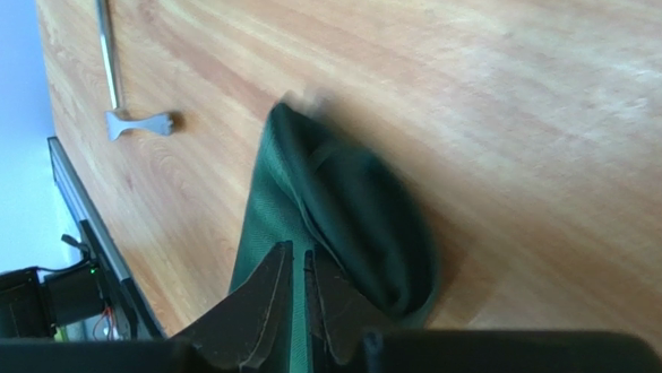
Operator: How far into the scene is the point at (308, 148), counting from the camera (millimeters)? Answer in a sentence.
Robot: The point at (308, 148) appears at a camera distance of 169 millimetres.
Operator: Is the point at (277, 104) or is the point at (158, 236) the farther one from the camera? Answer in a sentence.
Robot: Given the point at (277, 104) and the point at (158, 236), the farther one from the lens is the point at (158, 236).
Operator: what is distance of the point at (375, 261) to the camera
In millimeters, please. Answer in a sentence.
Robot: The scene depth at the point at (375, 261) is 151 millimetres.
